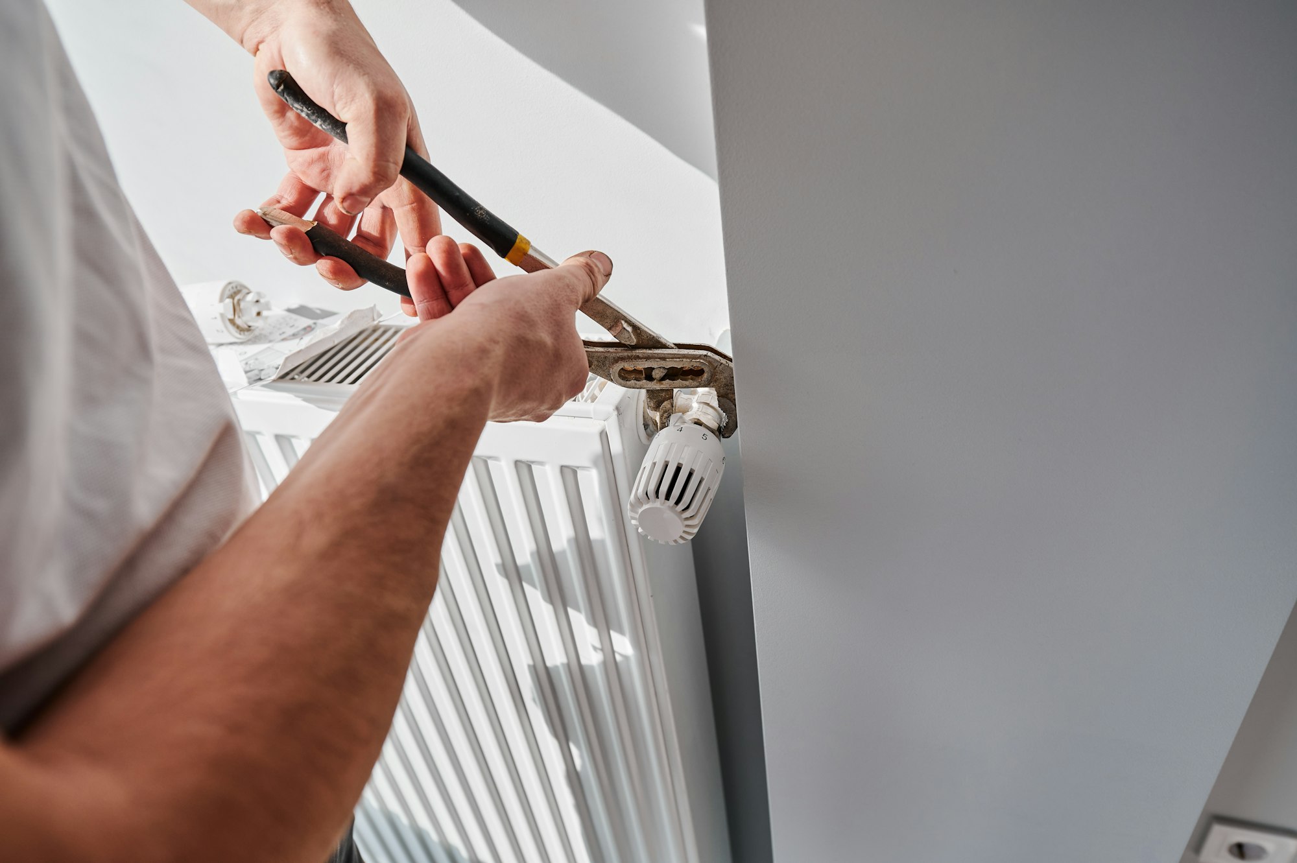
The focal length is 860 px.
- What's the span of the black rubber grip at (410, 172) along its longest direction?
Options: 5.6 inches | 15.0 inches | 3.4 inches | 9.1 inches
- 5.6 inches
- how wide would u say the rusty wrench jaw is
Options: 1.1 inches | 0.7 inches | 1.8 inches | 2.8 inches
- 1.8 inches
- depth from camera for the rusty wrench jaw
Options: 17.7 inches | 8.5 inches
- 17.7 inches
